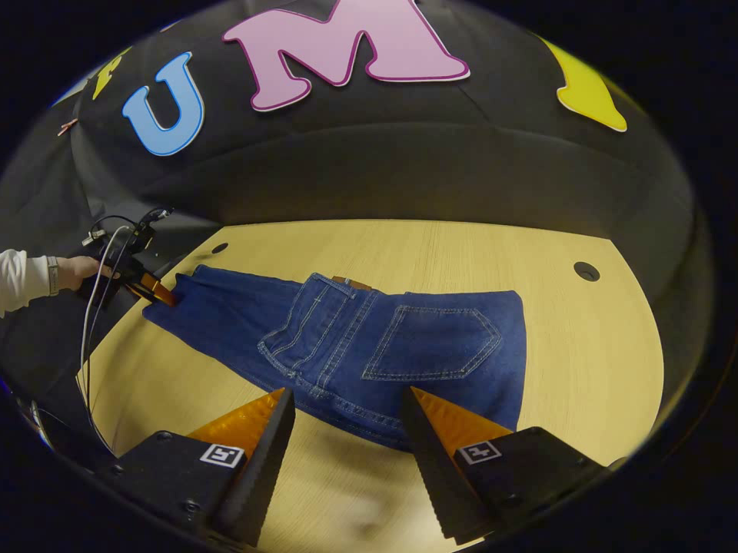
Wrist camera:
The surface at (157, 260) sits 650mm from the camera.
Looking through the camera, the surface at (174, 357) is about 303mm away.
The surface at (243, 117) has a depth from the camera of 328mm.
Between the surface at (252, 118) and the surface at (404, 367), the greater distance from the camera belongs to the surface at (252, 118).
